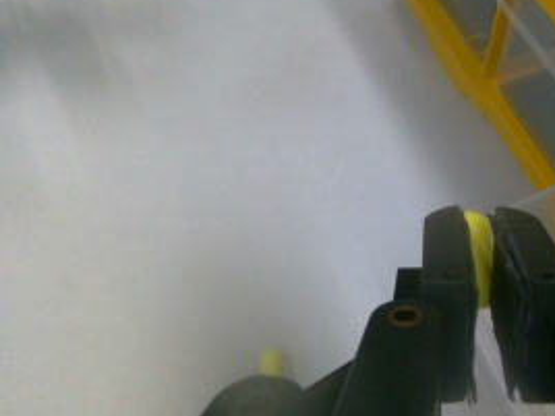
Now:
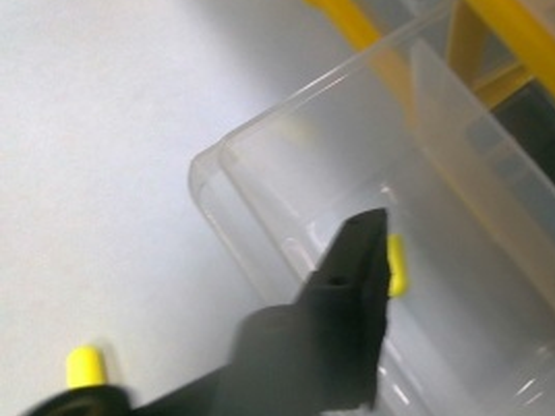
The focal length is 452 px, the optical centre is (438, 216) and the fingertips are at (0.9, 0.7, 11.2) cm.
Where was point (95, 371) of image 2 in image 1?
[277, 366]
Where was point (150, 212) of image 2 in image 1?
[333, 250]
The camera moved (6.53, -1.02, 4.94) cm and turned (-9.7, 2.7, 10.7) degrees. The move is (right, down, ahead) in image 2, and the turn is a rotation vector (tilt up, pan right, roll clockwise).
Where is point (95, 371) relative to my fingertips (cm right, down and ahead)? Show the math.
Same point in image 1: (277, 366)
Lens distortion: small
Without the rotation = (277, 366) rotated by (9.7, -2.7, -10.7) degrees = (284, 315)
Shift in x = 284 - 95 = 189 px
Pixels from centre = 284 - 438 = -154 px
Depth = (focal length · move right - pixels from centre · move ahead) / shift = (452 · 6.53 - (-154) · 4.94) / 189 = (2951.56 - (-760.76)) / 189 = 3712.32 / 189 = 19.6 cm
Right of the camera ≈ -15.1 cm
Down from the camera ≈ 6.8 cm
Offset = (right, down, depth) - fingertips = (-15.1, 6.8, 19.6) - (0.9, 0.7, 11.2) = (-16.0, 6.1, 8.4) cm
Between the fingers? no
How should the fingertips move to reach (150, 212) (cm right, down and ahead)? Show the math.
Same point in image 1: (333, 250)
Lens distortion: small
Without the rotation = (333, 250) rotated by (9.7, -2.7, -10.7) degrees = (312, 195)
Shift in x = 312 - 150 = 162 px
Pixels from centre = 312 - 438 = -126 px
Depth = (focal length · move right - pixels from centre · move ahead) / shift = (452 · 6.53 - (-126) · 4.94) / 162 = (2951.56 - (-622.44)) / 162 = 3574 / 162 = 22.1 cm
Right of the camera ≈ -14.3 cm
Down from the camera ≈ -0.2 cm
Offset = (right, down, depth) - fingertips = (-14.3, -0.2, 22.1) - (0.9, 0.7, 11.2) = (-15.2, -0.9, 10.9) cm
Between the fingers? no
